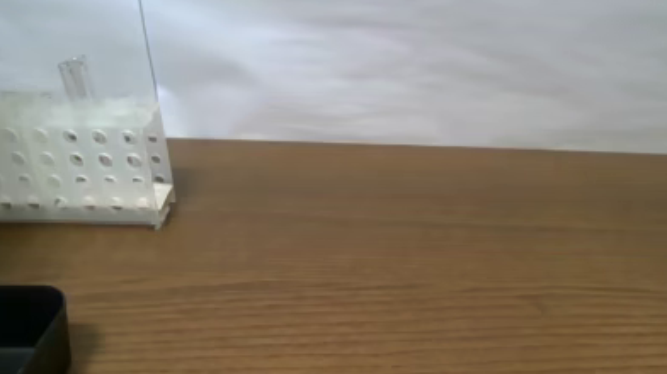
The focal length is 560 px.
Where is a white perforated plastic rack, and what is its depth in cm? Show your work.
Pixel: (28, 157)
Endpoints: (34, 219), (36, 94)
Size in pixels = √((36 - 34)² + (219 - 94)²) = 125 px
Real size ≈ 10.2 cm
Depth = focal length × real size / size in pixels = 560 × 10.2 / 125 = 45.7 cm
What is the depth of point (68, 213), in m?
0.458
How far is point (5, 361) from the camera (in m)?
0.329
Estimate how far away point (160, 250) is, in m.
0.435
